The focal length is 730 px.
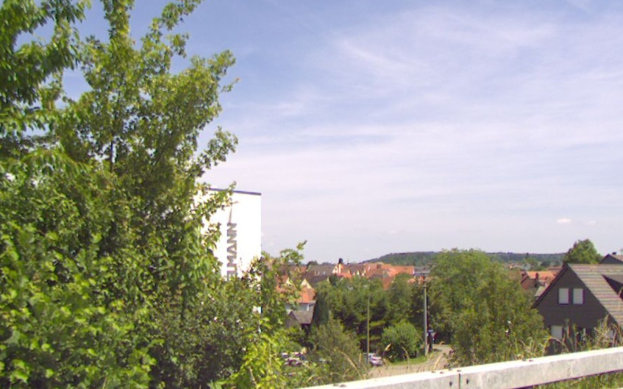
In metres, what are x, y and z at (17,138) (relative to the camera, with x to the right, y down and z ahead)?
(-3.10, -0.58, 7.46)

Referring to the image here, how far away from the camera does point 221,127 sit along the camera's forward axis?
8.21 m

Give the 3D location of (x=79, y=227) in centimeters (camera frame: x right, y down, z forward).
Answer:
(-220, 29, 671)

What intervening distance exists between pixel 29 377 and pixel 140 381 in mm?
1417

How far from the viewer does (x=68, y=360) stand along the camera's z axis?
206 inches

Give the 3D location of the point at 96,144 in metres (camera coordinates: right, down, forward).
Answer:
(-2.35, -0.54, 7.81)

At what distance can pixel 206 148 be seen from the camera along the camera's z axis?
806 centimetres

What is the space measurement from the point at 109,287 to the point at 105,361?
0.87 metres

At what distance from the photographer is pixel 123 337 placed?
6.39 m

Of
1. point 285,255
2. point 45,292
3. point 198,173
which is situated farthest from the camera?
point 198,173

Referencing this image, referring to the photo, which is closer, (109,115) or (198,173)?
(109,115)

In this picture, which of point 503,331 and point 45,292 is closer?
point 45,292

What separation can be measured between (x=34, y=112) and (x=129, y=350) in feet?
7.75

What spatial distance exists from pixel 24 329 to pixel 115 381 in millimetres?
863

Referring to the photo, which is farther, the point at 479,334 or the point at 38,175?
the point at 479,334

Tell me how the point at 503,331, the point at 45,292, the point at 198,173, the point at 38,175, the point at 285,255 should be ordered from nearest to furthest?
the point at 45,292
the point at 38,175
the point at 285,255
the point at 198,173
the point at 503,331

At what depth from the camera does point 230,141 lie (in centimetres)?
814

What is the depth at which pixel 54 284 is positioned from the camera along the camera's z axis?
264 inches

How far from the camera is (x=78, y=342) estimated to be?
5247mm

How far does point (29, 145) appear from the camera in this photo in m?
7.32

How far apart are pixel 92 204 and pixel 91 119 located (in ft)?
2.73

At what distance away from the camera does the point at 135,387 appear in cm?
657

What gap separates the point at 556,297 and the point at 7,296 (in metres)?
61.8
